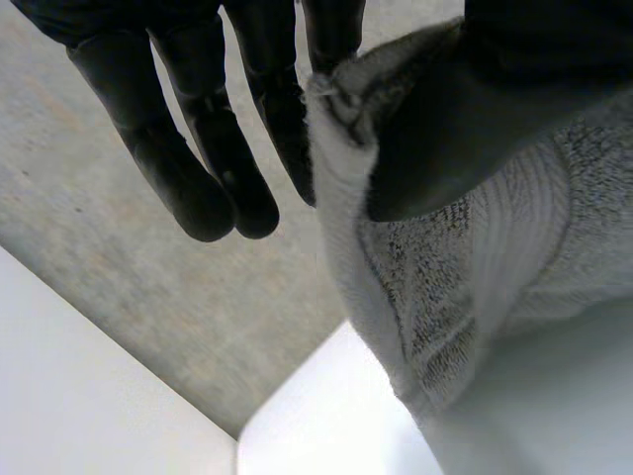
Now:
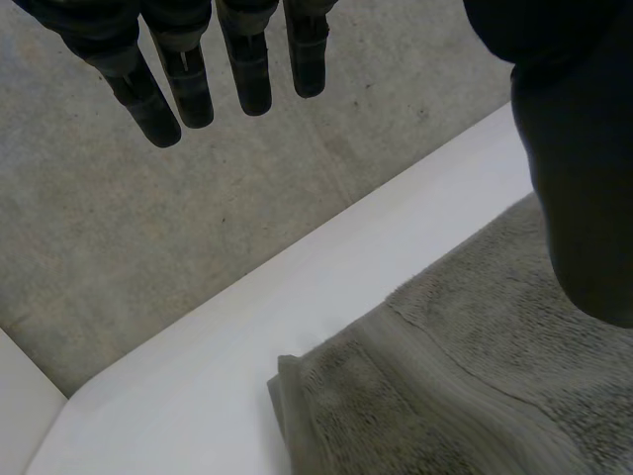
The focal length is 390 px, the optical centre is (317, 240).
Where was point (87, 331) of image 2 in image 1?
[238, 380]
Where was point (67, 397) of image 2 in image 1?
[234, 438]
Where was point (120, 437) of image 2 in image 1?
out of view
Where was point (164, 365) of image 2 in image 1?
[320, 405]
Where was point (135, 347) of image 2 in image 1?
[278, 388]
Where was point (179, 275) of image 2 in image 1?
[302, 319]
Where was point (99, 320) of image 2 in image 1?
[245, 370]
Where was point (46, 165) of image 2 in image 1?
[180, 251]
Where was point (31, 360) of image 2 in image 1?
[201, 413]
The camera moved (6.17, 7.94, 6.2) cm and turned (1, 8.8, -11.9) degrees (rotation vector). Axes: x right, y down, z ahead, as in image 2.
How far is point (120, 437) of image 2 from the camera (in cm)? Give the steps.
In image 1: out of view, so can't triangulate
Depth ~ 37.6 cm
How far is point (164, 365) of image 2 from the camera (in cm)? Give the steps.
In image 1: (320, 405)
Lens distortion: small
With the camera's turn undone = (320, 405) rotated by (-1, -8.8, 11.9) degrees = (224, 407)
Shift in x = 224 - 164 = 60 px
Pixels from centre = 224 - 317 = -93 px
Depth = (focal length * move right - pixels from centre * move ahead) / shift = (390 * 6.17 - (-93) * 6.2) / 60 = (2406.3 - (-576.6)) / 60 = 2982.9 / 60 = 49.7 cm
